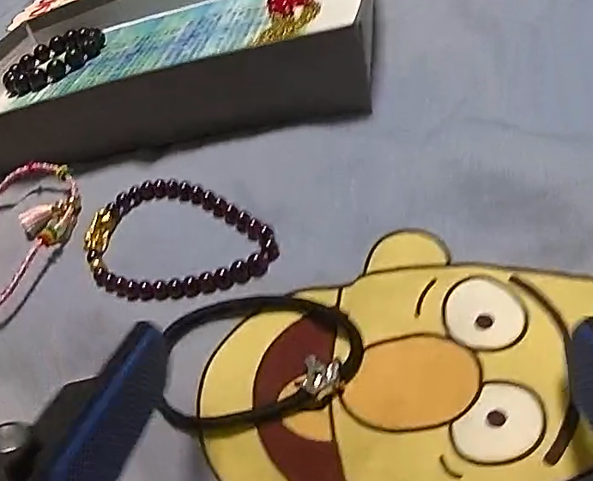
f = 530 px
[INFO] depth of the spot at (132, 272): 18 cm
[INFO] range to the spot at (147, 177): 21 cm
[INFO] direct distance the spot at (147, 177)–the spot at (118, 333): 7 cm
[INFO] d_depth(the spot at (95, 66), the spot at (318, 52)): 14 cm
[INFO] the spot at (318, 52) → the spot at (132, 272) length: 10 cm
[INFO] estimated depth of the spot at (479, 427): 12 cm
